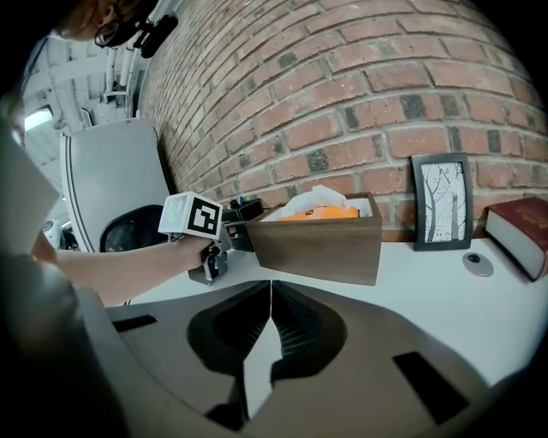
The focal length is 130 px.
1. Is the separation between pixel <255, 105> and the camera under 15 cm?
No
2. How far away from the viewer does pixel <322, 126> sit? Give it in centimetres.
Roughly 20 cm from the viewpoint.
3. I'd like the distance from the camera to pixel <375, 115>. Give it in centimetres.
15 cm from the camera.
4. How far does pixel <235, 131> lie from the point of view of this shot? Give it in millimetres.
Close to 315 mm.
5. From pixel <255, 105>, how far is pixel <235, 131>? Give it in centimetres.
Around 9 cm.
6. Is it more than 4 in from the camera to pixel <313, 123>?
Yes
